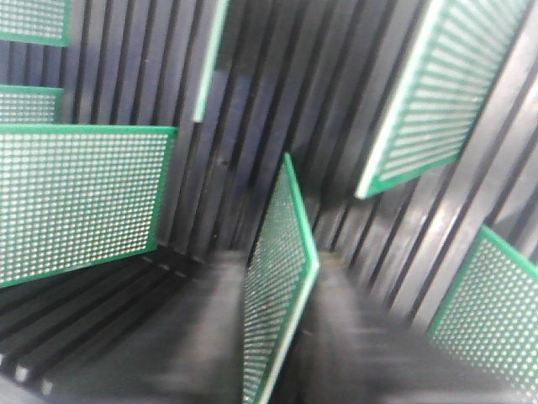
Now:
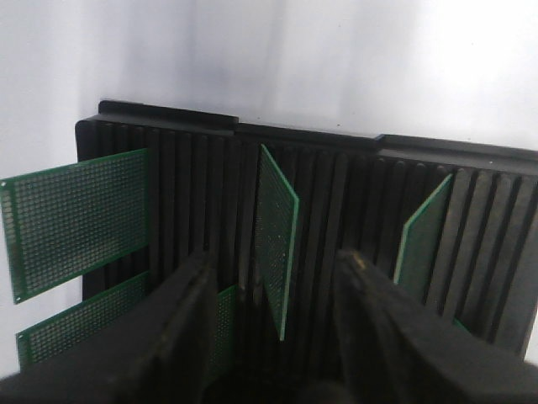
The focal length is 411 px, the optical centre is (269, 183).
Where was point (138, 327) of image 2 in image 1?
on the gripper
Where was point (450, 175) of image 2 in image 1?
out of view
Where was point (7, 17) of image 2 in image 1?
out of view
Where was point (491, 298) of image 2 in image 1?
out of view
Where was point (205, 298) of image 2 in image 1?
on the gripper
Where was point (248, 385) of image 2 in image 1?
[169, 274]
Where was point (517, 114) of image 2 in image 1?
out of view
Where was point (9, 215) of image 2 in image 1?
out of view
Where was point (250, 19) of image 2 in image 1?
out of view
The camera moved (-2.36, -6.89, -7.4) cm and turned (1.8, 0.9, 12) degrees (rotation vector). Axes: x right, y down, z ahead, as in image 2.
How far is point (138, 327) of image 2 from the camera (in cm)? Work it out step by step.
Same point in image 1: it moves with the camera, so can't triangulate
Depth by eye ≈ 7.9 cm
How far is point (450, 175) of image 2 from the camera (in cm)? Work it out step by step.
Same point in image 1: out of view, so can't triangulate
Depth by eye ≈ 19.6 cm
